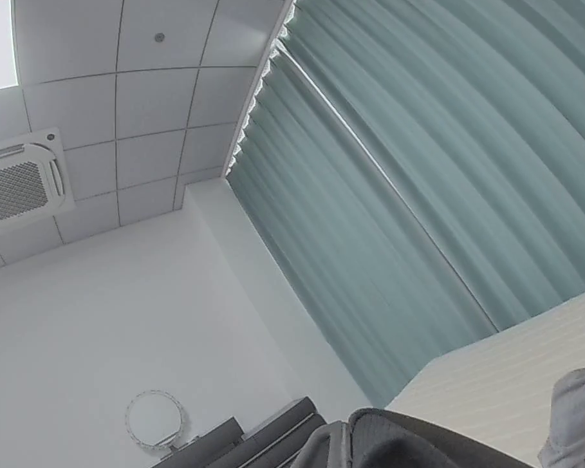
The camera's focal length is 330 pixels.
(1) Could you estimate how far the spot at x=89, y=235 is from the camera?
A. 6.2 feet
B. 10.4 feet
Solution: B.
(2) How far away does the spot at x=168, y=258 sit from the point where this was shot?
A. 11.0 feet
B. 22.2 feet
Solution: A.
(3) How far is the spot at x=73, y=183 from where the picture was taken?
A. 8.4 feet
B. 54.9 feet
C. 29.3 feet
D. 15.6 feet
Solution: A.
(4) hey which is further back, the spot at x=413, y=109 or the spot at x=315, y=154
A. the spot at x=413, y=109
B. the spot at x=315, y=154
Solution: B.
(5) How far away from the viewer does the spot at x=202, y=371 sit?
A. 16.7 feet
B. 5.3 feet
C. 9.4 feet
Solution: C.
(6) Estimate the distance from the camera to the spot at x=145, y=45.
A. 9.8 feet
B. 4.2 feet
C. 6.4 feet
Solution: C.
(7) In three-dimensional space, how far apart are the spot at x=73, y=183 and the spot at x=168, y=258?
A. 2.7 feet
B. 3.9 feet
Solution: B.
(8) Find the distance between the spot at x=89, y=235 and the spot at x=315, y=154.
A. 31.9 feet
B. 7.9 feet
C. 15.9 feet
D. 64.1 feet
Solution: B.
